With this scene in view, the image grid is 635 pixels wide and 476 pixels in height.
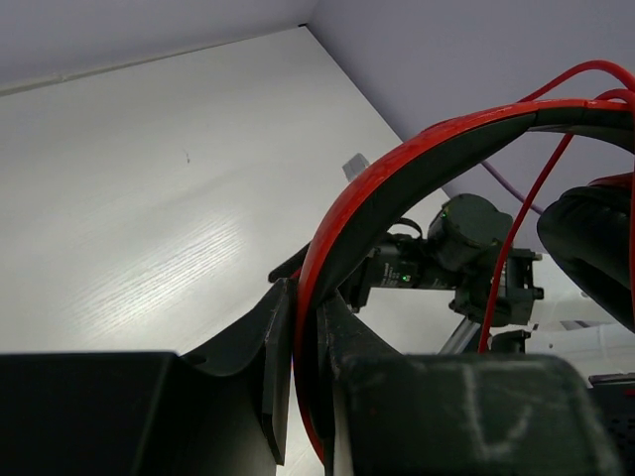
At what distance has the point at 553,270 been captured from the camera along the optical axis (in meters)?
0.405

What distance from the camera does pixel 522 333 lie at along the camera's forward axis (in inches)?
22.09

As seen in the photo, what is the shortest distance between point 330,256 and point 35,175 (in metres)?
0.545

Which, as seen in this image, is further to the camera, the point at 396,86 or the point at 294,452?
the point at 396,86

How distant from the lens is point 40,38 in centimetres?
51.2

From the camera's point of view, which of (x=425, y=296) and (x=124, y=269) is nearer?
(x=124, y=269)

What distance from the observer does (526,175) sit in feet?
2.436

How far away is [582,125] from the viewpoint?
11.7 centimetres

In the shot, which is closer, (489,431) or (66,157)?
(489,431)

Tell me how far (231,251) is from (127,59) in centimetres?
36.9

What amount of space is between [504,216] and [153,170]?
481mm

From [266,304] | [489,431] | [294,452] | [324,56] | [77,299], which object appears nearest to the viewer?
[489,431]

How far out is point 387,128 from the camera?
2.849ft

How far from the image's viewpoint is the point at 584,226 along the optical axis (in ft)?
0.431

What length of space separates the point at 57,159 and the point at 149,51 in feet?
0.840

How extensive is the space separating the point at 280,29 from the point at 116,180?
0.524 meters

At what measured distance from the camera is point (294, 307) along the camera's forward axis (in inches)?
4.89

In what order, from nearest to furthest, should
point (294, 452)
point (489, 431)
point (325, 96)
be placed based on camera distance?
1. point (489, 431)
2. point (294, 452)
3. point (325, 96)

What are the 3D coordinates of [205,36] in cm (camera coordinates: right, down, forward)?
(-21.1, -38.2, 70.9)

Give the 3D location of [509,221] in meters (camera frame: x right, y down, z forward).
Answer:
(0.181, -0.021, 0.369)

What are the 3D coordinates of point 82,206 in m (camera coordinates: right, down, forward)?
(-0.316, -0.049, 0.512)

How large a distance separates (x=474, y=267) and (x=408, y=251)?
68 millimetres

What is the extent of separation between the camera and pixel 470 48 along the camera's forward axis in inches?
27.54
